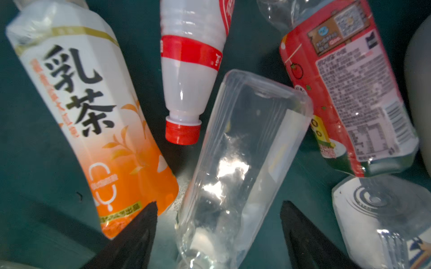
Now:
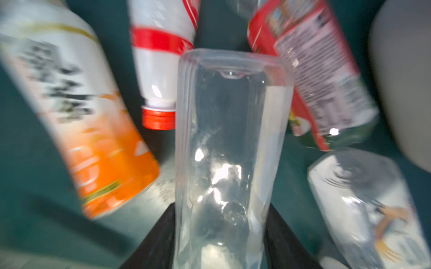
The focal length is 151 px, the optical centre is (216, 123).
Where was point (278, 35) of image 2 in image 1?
[322, 52]
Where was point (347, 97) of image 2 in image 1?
[393, 124]
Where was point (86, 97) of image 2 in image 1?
[105, 108]
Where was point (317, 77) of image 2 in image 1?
[363, 101]
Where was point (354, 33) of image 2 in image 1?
[388, 49]
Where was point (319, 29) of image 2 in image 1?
[371, 49]
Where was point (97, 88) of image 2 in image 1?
[118, 98]
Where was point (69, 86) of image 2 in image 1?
[90, 96]
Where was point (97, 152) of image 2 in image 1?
[117, 170]
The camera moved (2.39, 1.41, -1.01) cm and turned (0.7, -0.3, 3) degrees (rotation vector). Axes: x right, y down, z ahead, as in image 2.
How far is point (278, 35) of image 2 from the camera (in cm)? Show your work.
Same point in image 1: (322, 52)
Lens distortion: small, but non-square pixels can throw off triangulation
Estimated depth ≈ 11.3 cm
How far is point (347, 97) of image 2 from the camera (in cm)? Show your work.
Same point in image 1: (393, 124)
Lens distortion: small
Without the rotation = (393, 124) rotated by (-0.7, 0.3, -3) degrees = (395, 117)
Shift in x = 395 − 347 = 48 px
Pixels from centre = 395 − 216 = 179 px
Depth = (focal length × move right − pixels from centre × move ahead) / shift = (151 × 2.39 − 179 × (-1.01)) / 48 = (360.89 − (-180.79)) / 48 = 541.68 / 48 = 11.3 cm
